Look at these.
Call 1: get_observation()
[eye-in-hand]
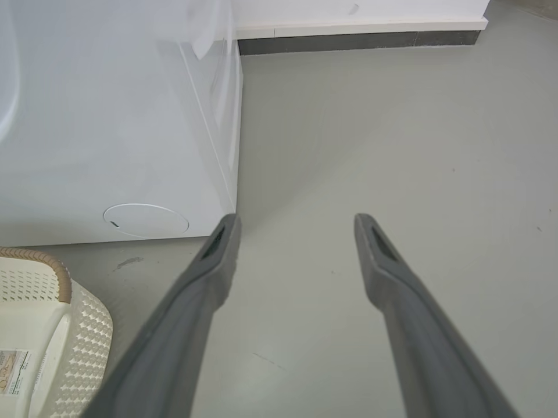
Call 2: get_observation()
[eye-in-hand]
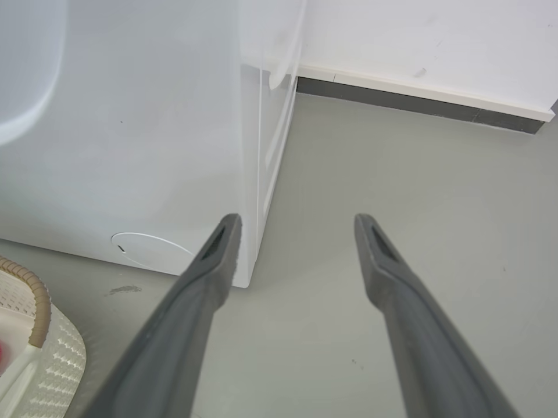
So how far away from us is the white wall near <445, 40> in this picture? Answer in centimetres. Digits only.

61.5

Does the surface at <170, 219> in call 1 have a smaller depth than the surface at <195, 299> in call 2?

No.

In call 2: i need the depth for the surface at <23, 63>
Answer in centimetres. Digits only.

20.6

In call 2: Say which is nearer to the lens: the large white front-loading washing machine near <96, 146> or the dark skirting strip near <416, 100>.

large white front-loading washing machine

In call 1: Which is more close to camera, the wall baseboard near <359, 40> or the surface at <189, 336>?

surface at <189, 336>

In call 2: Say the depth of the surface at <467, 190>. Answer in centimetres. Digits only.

58.5

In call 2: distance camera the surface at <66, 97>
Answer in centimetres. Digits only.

19.8

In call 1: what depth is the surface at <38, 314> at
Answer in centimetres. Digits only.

44.3

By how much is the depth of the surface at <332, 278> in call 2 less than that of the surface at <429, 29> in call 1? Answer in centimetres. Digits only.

27.1

